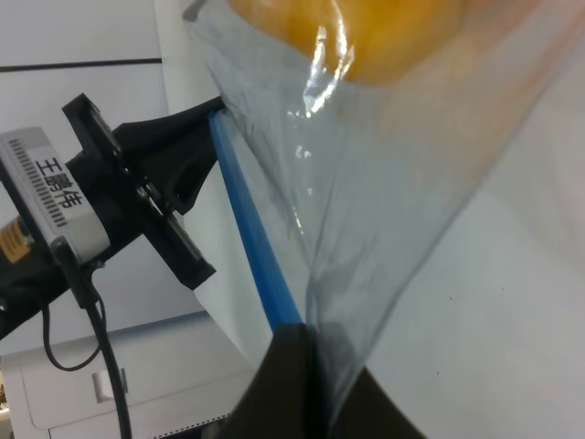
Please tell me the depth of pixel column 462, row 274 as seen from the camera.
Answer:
The depth is 24.6 centimeters.
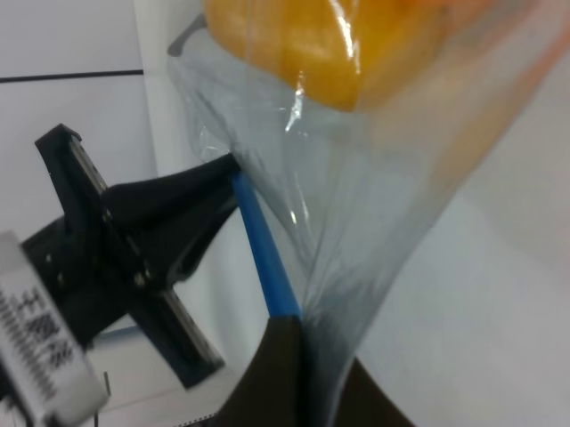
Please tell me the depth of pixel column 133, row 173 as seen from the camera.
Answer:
The depth is 73.9 centimeters.
